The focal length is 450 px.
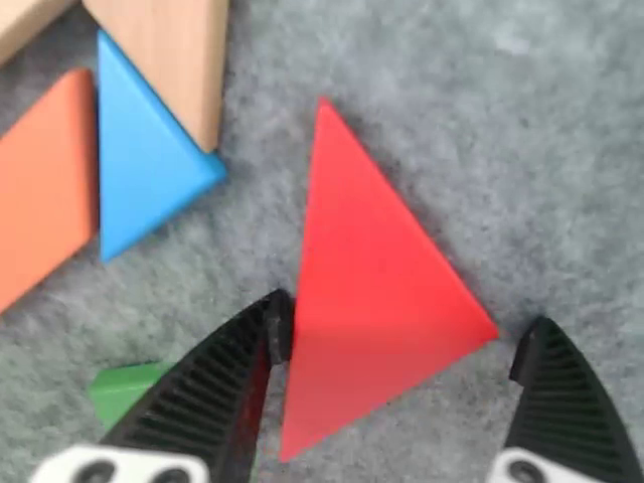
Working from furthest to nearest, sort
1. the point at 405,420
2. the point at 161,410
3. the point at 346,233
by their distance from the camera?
the point at 405,420
the point at 346,233
the point at 161,410

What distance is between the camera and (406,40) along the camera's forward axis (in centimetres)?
9.5

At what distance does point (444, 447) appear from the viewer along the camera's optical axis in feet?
0.496

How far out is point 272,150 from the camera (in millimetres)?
109

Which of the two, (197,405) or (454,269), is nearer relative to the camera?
(197,405)

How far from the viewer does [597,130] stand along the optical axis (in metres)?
0.102

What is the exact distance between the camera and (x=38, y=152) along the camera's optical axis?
106 mm

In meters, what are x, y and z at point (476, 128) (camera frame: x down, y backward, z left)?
(-0.026, -0.103, -0.033)

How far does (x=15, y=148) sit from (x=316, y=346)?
8.7 cm

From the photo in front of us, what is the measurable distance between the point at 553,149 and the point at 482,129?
0.057 ft

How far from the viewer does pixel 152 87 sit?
0.323 ft

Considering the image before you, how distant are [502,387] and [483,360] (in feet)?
0.042

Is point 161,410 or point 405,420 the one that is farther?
point 405,420

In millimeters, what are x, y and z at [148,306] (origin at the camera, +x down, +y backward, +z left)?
(19, -133, 54)

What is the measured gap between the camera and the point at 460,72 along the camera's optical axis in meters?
0.098

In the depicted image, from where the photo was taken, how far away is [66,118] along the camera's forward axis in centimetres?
10.2

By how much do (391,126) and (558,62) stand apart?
37mm

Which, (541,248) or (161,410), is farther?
(541,248)

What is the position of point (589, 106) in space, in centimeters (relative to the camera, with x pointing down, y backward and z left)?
(-3.0, -10.0, -5.6)

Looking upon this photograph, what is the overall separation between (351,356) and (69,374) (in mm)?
96

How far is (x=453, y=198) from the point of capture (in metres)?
0.110

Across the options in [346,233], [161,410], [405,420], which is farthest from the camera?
[405,420]

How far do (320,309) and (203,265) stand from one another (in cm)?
3.6
